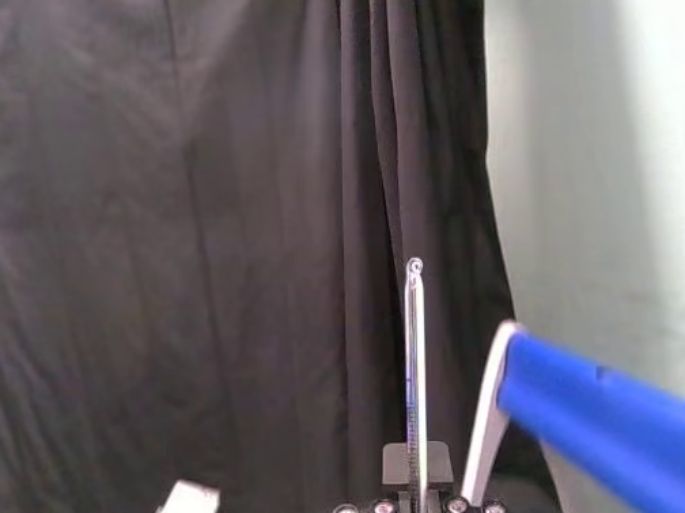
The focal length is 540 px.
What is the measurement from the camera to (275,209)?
46.86 inches

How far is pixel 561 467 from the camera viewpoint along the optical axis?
1.698 ft

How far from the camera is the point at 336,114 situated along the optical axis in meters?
1.11

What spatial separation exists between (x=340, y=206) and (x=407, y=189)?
0.22 meters

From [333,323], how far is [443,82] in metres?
0.53

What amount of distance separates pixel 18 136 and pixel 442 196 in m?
1.04

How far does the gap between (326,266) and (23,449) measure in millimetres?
916

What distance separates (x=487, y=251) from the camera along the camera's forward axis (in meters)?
0.99

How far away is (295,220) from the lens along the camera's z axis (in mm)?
1174

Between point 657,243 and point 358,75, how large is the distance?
0.61 meters

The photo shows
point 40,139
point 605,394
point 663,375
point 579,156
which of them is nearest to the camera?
point 605,394

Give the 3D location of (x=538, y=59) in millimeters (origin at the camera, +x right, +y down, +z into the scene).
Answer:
(402, -405, 1071)

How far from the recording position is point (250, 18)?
3.845 ft

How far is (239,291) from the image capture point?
121.9 centimetres

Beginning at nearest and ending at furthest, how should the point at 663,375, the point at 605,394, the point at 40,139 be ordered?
1. the point at 605,394
2. the point at 663,375
3. the point at 40,139

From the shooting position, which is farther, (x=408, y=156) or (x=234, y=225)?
(x=234, y=225)

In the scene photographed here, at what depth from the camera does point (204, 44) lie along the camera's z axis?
1.20 m

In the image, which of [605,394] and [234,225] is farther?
[234,225]

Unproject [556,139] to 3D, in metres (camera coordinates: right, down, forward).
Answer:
(0.427, -0.235, 1.040)

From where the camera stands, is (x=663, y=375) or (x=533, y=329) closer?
(x=663, y=375)

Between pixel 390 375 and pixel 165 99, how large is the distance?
2.575ft

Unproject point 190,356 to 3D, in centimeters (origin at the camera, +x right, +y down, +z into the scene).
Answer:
(-34.7, 23.0, 125.5)

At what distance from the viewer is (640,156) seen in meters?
0.81
